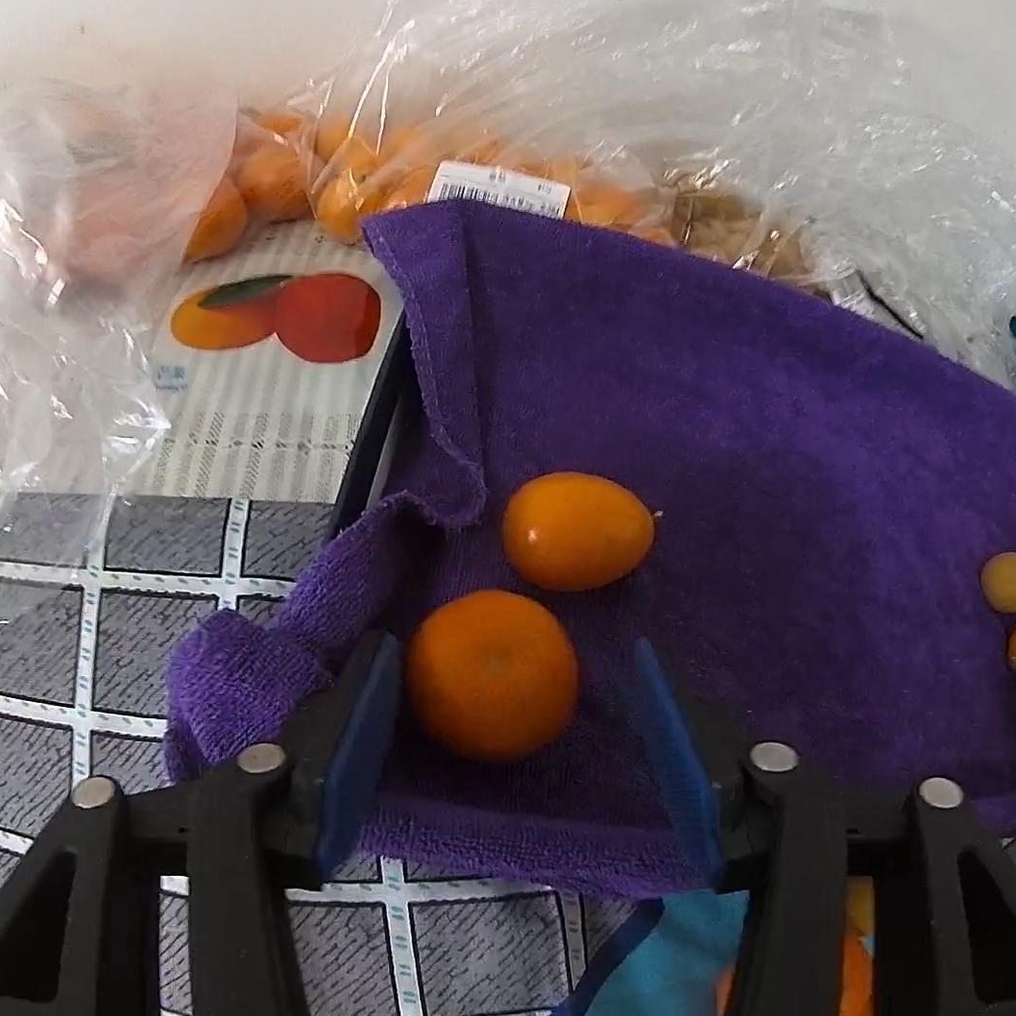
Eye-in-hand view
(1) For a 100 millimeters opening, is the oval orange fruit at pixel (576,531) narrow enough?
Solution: Yes.
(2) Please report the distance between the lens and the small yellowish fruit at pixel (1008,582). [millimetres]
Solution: Roughly 179 millimeters.
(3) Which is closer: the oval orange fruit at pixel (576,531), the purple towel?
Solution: The oval orange fruit.
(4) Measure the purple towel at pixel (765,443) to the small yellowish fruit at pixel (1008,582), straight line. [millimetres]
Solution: Roughly 126 millimeters.
